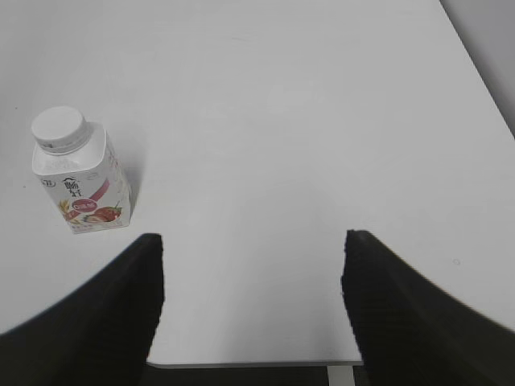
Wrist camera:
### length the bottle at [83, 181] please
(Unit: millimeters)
122 mm

